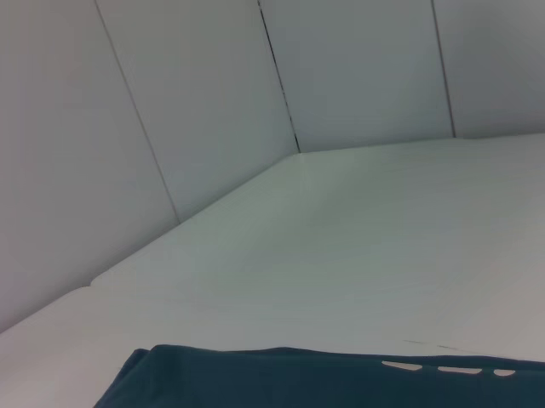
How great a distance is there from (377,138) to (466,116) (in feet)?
0.634

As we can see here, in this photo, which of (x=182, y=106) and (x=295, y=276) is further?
(x=182, y=106)

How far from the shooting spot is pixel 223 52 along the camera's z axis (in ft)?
3.467

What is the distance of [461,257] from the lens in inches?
22.41

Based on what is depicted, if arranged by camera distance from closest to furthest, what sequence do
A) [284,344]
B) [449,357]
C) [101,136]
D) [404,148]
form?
[449,357] → [284,344] → [101,136] → [404,148]

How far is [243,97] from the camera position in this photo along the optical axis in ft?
3.629

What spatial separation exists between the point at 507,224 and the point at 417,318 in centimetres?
20.2

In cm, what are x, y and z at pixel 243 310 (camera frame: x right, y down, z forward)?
(-3.9, 12.1, 59.6)

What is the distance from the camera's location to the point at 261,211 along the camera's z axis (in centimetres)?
91.2

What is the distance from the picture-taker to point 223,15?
1049 mm

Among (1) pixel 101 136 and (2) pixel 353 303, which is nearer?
(2) pixel 353 303

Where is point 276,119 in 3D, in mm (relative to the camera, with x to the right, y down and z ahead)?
(-2, -199, 1183)

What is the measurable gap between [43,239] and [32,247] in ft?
0.067

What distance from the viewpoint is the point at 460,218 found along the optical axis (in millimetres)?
660

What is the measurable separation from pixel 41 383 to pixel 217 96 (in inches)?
25.66

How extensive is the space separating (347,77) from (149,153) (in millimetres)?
430

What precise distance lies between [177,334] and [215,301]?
0.221ft

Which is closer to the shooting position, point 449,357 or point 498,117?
point 449,357

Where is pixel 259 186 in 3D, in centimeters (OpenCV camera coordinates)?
(-3.7, -4.0, 106.2)

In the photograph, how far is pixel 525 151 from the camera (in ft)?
2.666

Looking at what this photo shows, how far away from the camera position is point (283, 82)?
117.5 cm

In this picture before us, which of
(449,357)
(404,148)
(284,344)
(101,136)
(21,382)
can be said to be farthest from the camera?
(404,148)

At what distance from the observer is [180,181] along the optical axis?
998mm
